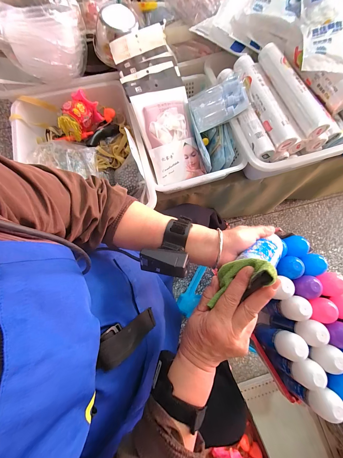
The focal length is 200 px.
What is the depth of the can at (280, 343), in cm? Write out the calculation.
Endpoints: (255, 327), (308, 356)
Actual size ≈ 13.4 cm
Apparent size = √((308 − 255)² + (356 − 327)²) = 60 px
Depth = focal length × actual size ÷ apparent size = 200 × 13.4 ÷ 60 = 44.7 cm
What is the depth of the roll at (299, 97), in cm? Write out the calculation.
Endpoints: (265, 45), (321, 134)
Actual size ≈ 28.7 cm
Apparent size = √((321 − 265)² + (134 − 45)²) = 105 px
Depth = focal length × actual size ÷ apparent size = 200 × 28.7 ÷ 105 = 54.7 cm
